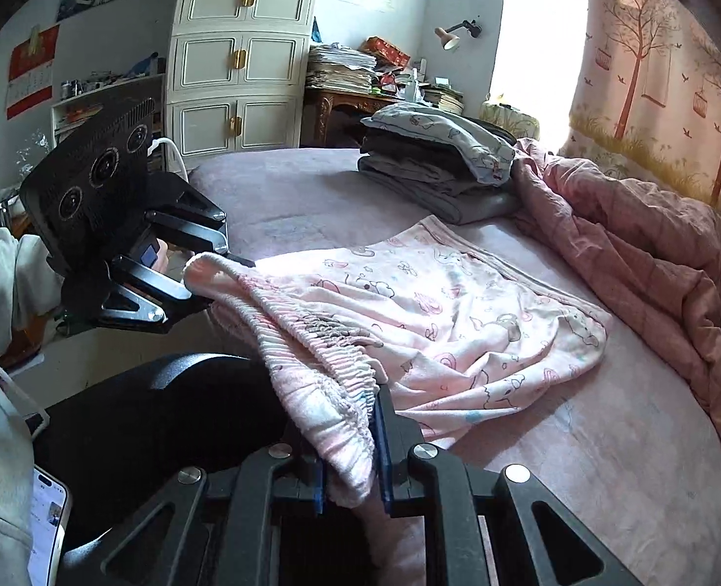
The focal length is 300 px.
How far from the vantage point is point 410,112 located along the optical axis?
0.514 metres

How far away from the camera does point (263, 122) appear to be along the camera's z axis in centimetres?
119.5

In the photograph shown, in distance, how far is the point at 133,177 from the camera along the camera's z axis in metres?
0.136

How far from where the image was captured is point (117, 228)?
14.3 centimetres

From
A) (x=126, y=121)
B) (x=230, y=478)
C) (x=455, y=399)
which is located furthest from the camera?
(x=455, y=399)

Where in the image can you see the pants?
(450, 318)

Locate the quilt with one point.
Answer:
[647, 239]

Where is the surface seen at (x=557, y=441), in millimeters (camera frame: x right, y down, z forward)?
(146, 105, 167)

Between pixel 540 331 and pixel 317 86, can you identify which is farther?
pixel 317 86

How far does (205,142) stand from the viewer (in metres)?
1.111

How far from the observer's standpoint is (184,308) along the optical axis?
0.478 ft

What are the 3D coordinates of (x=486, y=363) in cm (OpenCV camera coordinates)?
(8.7, 4.7, 19.1)

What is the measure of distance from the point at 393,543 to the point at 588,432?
17.9cm

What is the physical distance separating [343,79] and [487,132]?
1.039m

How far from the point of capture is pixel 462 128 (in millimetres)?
488

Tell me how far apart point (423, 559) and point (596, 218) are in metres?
0.627

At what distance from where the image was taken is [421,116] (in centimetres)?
50.0

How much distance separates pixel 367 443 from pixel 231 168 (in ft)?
2.231

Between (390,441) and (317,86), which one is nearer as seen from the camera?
(390,441)

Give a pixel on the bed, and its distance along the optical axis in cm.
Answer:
[303, 190], 50.3 cm

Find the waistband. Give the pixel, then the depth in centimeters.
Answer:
(313, 342), 10.1 centimeters
